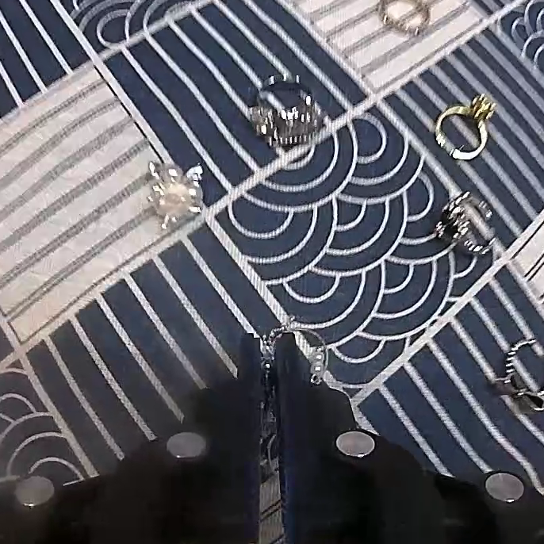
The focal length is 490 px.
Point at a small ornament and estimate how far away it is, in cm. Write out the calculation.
Position in the image: (175, 192)
Opposite edges: (176, 165), (176, 224)
Apparent span = 224 - 165 = 59 px
Actual span ≈ 2.0 cm
Depth = focal length × actual span / apparent span = 490 × 2.0 / 59 = 16.6 cm
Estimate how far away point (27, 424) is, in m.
0.13
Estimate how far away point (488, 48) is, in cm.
18.3
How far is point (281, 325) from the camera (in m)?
0.15
